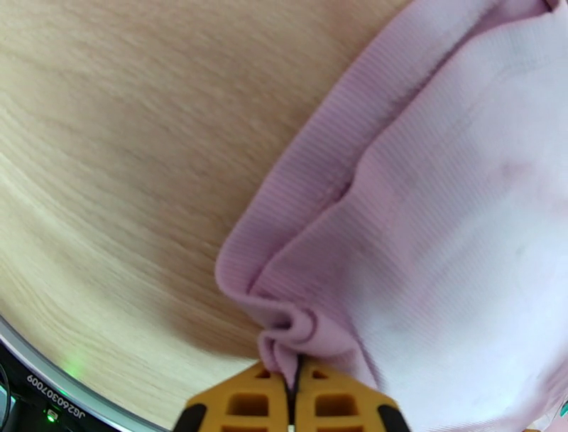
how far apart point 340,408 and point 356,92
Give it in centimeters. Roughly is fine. about 8 centimeters
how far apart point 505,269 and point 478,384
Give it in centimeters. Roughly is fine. about 8 centimeters
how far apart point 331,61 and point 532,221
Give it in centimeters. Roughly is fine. about 9 centimeters
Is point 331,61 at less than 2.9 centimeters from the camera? no
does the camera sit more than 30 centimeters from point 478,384 no
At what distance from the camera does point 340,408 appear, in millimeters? about 70 millimeters
